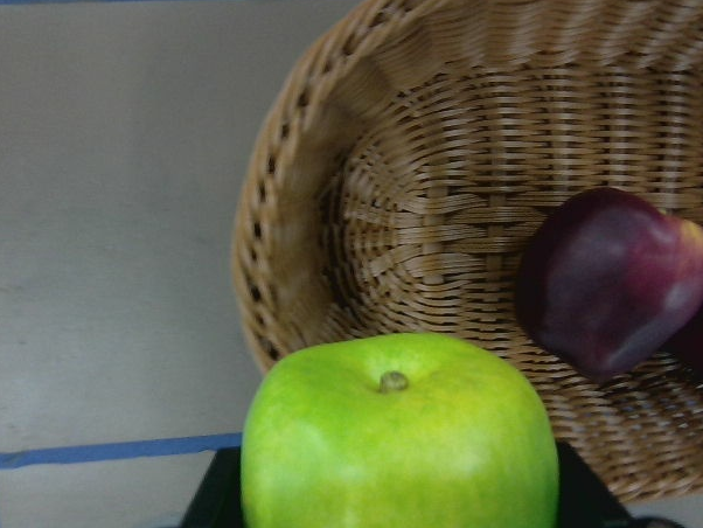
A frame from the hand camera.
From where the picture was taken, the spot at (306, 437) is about 0.128m away.
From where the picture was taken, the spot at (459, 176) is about 0.286m away.
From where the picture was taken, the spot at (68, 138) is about 0.270m away.
